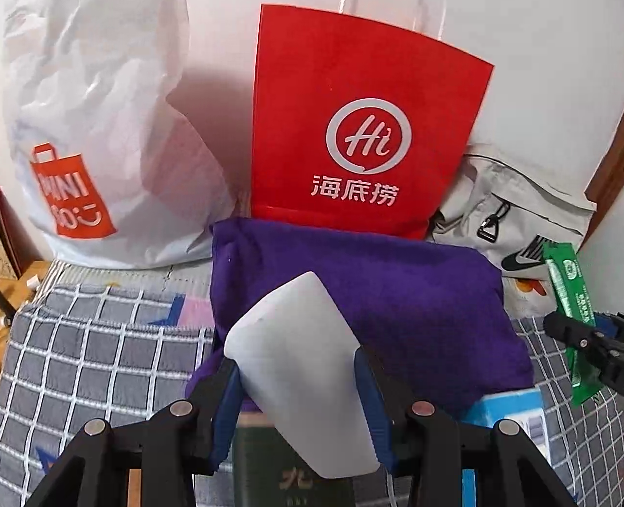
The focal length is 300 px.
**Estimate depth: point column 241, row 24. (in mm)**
270 mm

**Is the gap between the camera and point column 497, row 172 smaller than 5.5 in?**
no

